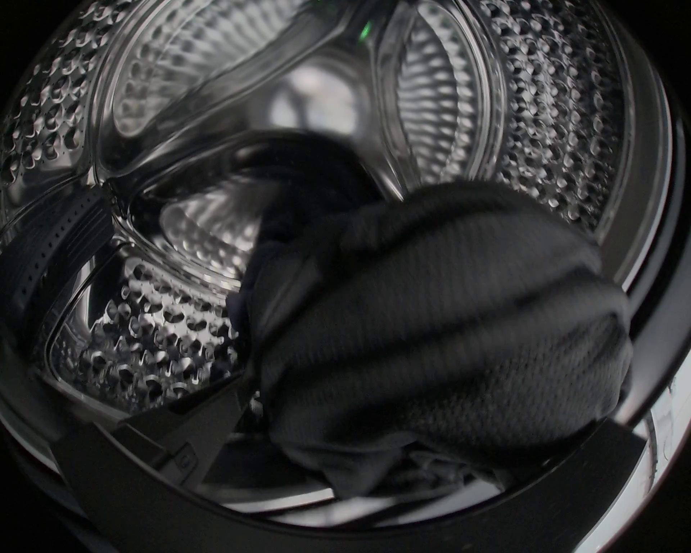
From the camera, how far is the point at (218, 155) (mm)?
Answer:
124 millimeters
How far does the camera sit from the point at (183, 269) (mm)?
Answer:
191 millimeters
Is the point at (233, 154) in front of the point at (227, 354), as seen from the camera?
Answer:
Yes
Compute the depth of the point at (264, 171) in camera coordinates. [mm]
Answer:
151 millimeters
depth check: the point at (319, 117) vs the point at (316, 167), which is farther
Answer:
The point at (316, 167)
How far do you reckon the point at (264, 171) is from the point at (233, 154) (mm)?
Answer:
32 millimeters
